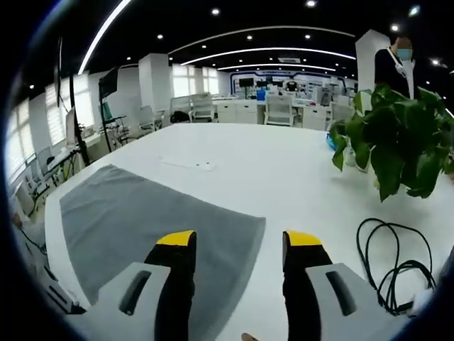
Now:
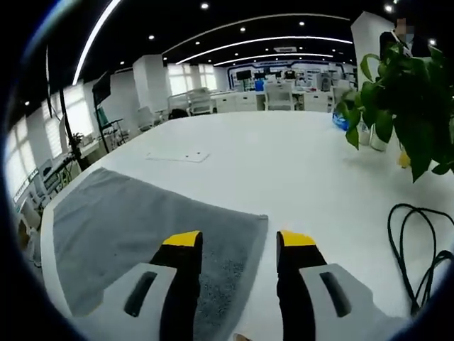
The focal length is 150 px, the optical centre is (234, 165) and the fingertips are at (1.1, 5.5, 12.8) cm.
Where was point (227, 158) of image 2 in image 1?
[232, 170]
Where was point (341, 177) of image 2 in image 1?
[326, 192]
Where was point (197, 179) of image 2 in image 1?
[207, 185]
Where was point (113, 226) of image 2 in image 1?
[131, 220]
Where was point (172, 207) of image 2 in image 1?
[185, 207]
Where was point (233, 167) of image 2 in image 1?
[237, 178]
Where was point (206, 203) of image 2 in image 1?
[214, 205]
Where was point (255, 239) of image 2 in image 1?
[253, 239]
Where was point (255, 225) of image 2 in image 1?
[254, 226]
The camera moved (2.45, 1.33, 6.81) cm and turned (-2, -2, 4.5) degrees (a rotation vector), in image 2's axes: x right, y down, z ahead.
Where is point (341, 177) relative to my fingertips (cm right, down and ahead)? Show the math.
Match in image 1: (326, 192)
Lens distortion: too large to triangulate
Depth ≈ 23.5 cm
Right of the camera ≈ 20.6 cm
Down from the camera ≈ 2.2 cm
From the fingertips = (right, down, depth) - fingertips = (20.6, 2.2, 23.5) - (1.1, 5.5, 12.8) = (19.5, -3.3, 10.7) cm
Would closing now pinch that exact spot? no
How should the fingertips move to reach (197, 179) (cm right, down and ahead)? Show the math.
Match in image 1: (207, 185)
Lens distortion: small
Without the rotation = (207, 185) rotated by (2, 2, -4.5) degrees = (214, 181)
Shift in x = 214 - 197 = 17 px
Pixels from centre = 214 - 234 = -20 px
Depth = (focal length × move right - pixels from centre × move ahead) / shift = (150 × 2.45 - (-20) × 6.81) / 17 = (367.5 - (-136.2)) / 17 = 503.7 / 17 = 29.6 cm
Right of the camera ≈ -7.5 cm
Down from the camera ≈ 2.7 cm
From the fingertips = (right, down, depth) - fingertips = (-7.5, 2.7, 29.6) - (1.1, 5.5, 12.8) = (-8.6, -2.8, 16.8) cm
Would closing now pinch that exact spot? no
